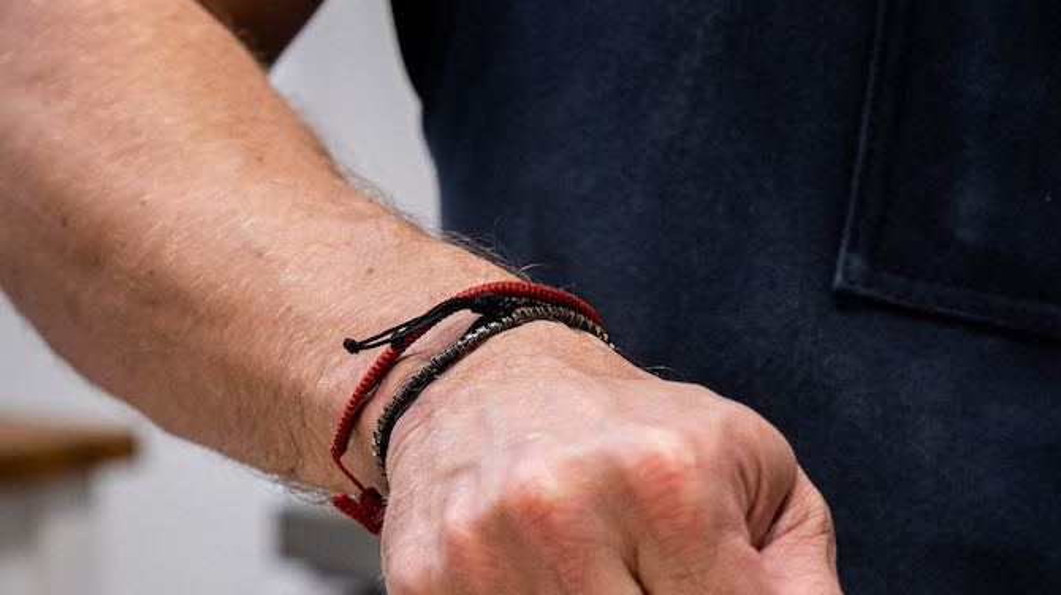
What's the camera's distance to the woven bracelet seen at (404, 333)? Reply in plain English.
Close to 71.7 cm.
